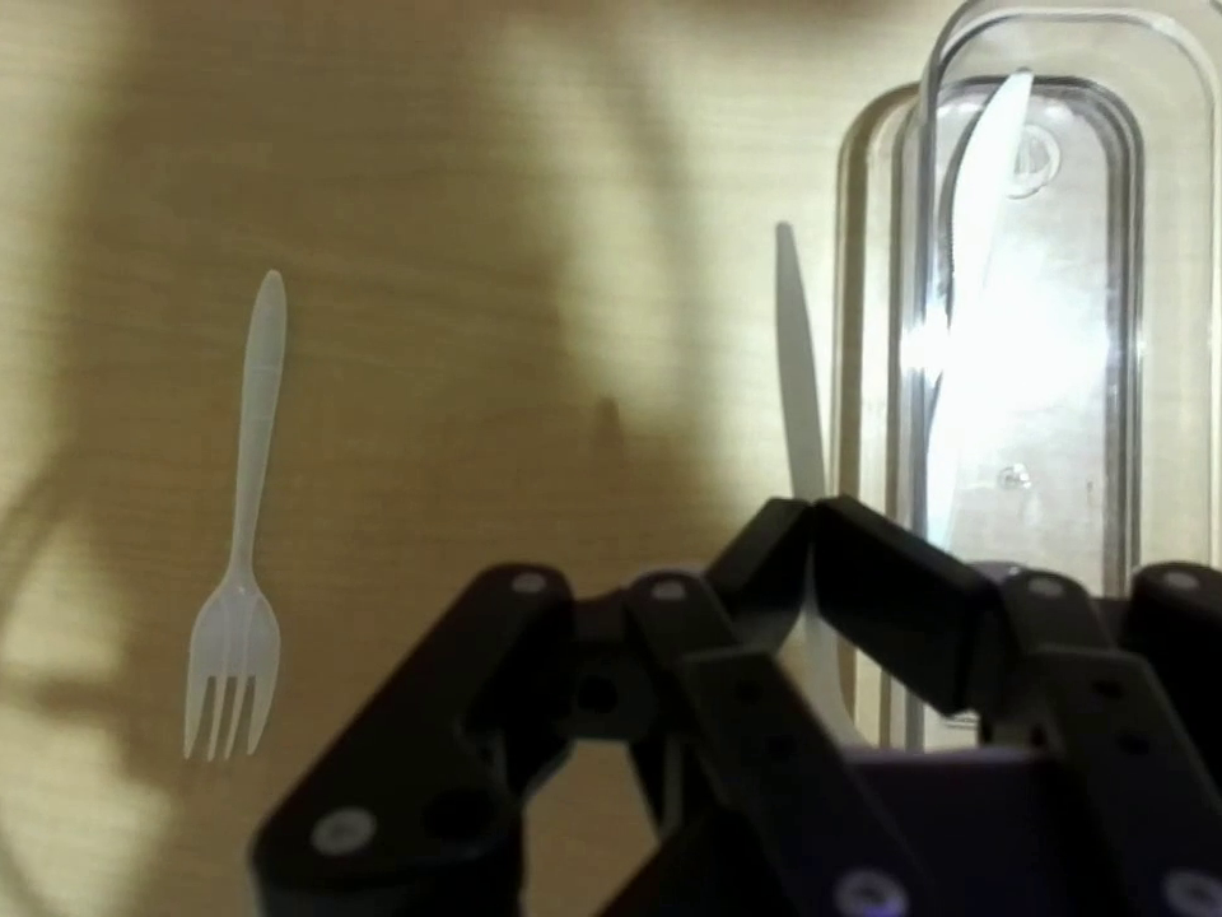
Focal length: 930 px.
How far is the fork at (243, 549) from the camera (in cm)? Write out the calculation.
Real span ≈ 15.2 cm
Endpoints: (224, 759), (270, 271)
Span in pixels = √((270 - 224)² + (759 - 271)²) = 490 px
Distance from the camera = focal length × real span / span in pixels = 930 × 15.2 / 490 = 28.8 cm
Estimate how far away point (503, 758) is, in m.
0.099
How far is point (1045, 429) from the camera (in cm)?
28.4
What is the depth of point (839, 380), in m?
0.286
